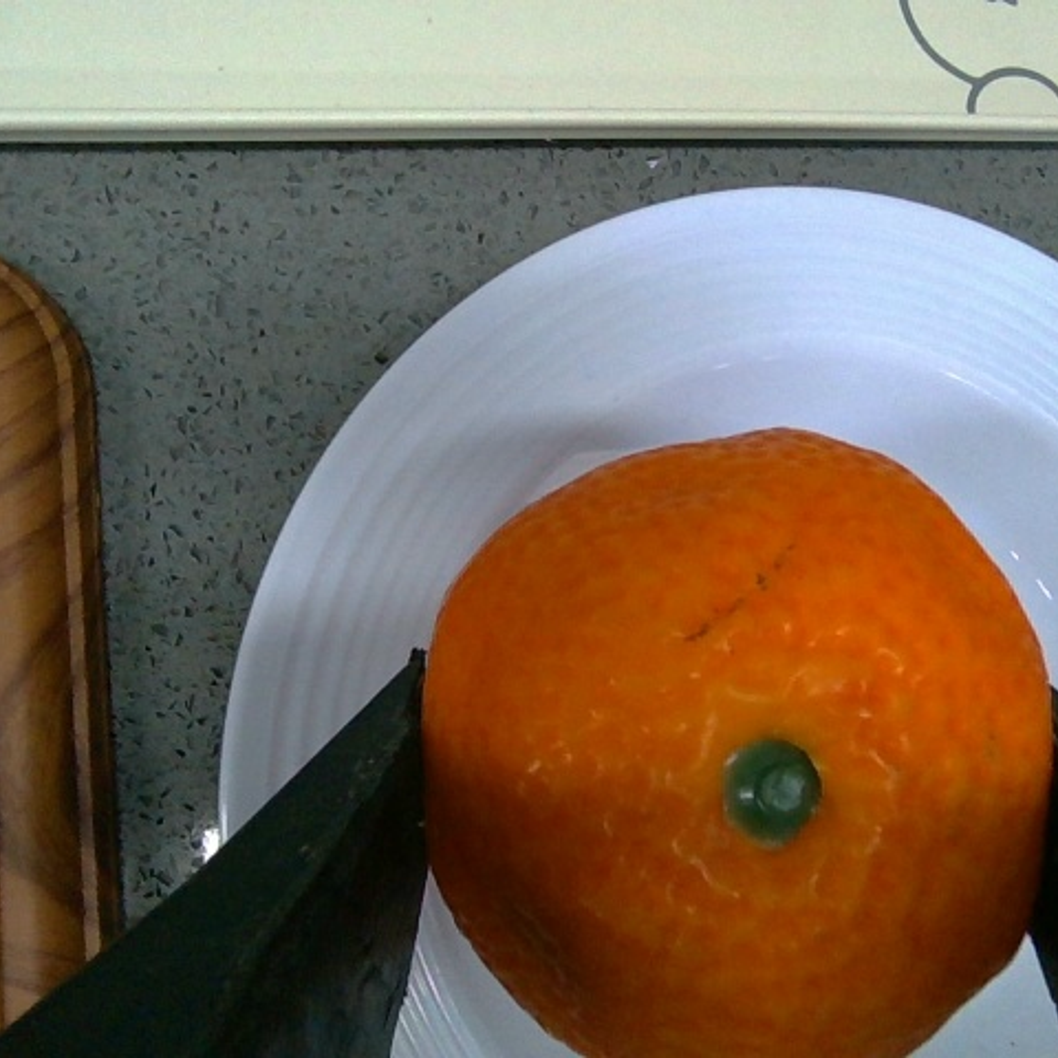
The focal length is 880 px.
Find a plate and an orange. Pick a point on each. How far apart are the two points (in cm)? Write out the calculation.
Plate: at (887, 325), depth ≈ 17.5 cm
Orange: at (706, 600), depth ≈ 7.6 cm
Difference in the image plane ≈ 6.6 cm
Depth difference = 17.5 - 7.6 = 9.9 cm
Total distance = √(difference in the image plane² + depth difference²) = √(6.6² + 9.9²) = 11.9 cm
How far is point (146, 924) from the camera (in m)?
0.063
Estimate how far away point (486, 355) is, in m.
0.153
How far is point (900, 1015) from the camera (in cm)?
7.6
